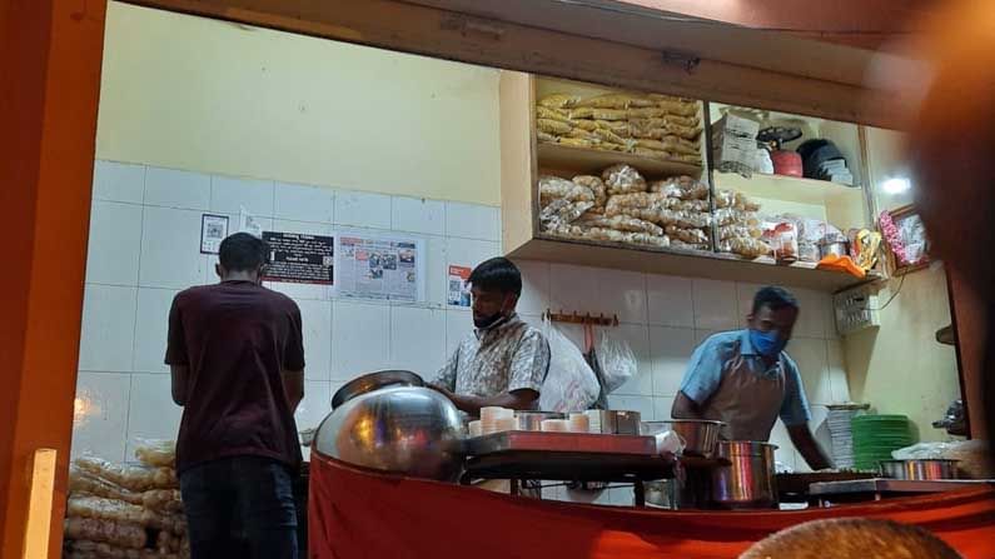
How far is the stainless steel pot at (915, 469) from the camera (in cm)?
316.4
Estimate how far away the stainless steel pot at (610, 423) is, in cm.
289.5
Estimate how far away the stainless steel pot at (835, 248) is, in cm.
538.7
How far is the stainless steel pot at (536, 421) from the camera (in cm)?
286.7
